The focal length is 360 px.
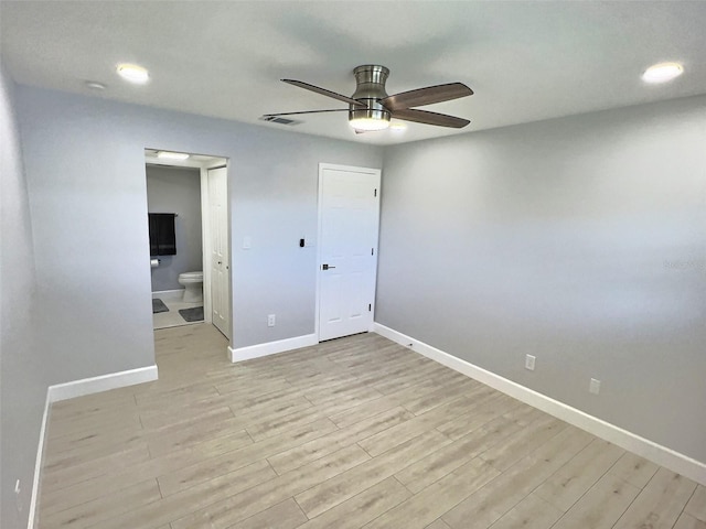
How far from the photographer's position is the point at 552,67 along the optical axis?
1.90m

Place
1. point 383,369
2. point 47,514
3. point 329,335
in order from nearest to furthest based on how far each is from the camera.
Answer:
point 47,514, point 383,369, point 329,335

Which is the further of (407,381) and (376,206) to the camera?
(376,206)

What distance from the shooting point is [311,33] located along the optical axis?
160 cm

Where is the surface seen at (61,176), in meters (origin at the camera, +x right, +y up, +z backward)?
(-2.21, 0.67, -2.76)

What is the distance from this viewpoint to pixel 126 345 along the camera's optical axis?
3.22 meters

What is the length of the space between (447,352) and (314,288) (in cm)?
166

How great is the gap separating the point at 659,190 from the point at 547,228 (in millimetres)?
762

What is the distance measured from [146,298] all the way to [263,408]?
4.71 ft

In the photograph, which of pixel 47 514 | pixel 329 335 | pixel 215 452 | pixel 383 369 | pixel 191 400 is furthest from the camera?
pixel 329 335

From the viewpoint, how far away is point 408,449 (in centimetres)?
258

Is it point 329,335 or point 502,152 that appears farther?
point 329,335

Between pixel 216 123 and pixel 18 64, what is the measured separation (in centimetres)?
144

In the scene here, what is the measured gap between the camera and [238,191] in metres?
3.60

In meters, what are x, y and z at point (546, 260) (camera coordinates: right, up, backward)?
(1.64, 0.03, -3.07)

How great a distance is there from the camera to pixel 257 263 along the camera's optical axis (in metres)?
3.84

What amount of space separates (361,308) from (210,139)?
266 centimetres

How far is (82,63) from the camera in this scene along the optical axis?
2.07 m

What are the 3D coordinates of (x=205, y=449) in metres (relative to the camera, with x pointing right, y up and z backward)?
(-1.01, -1.26, -2.48)

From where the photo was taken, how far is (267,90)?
8.00 ft

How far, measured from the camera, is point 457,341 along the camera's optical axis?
12.6 feet

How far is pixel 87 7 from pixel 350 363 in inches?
135

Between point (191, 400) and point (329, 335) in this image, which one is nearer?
point (191, 400)
